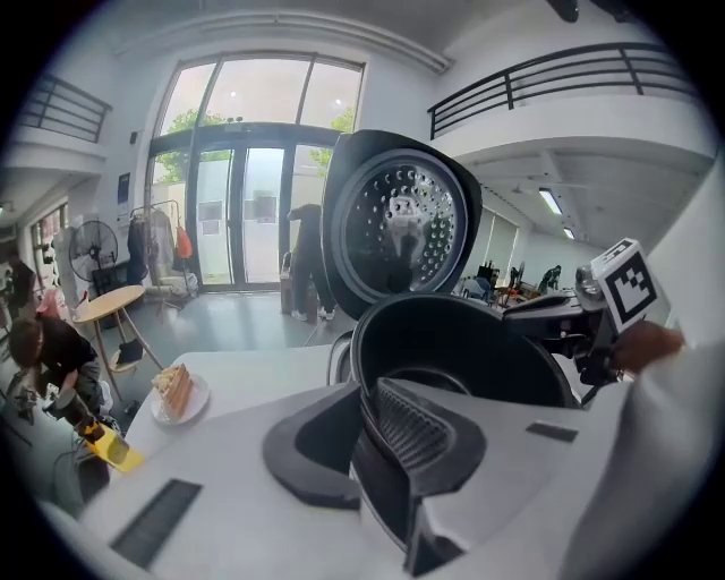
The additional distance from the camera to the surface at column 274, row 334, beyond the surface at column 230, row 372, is four feet.
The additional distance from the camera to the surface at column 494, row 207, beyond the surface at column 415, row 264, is ten feet.
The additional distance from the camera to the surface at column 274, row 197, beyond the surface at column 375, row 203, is seven feet.
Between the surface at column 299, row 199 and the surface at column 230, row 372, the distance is nine feet.
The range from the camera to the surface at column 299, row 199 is eight feet.
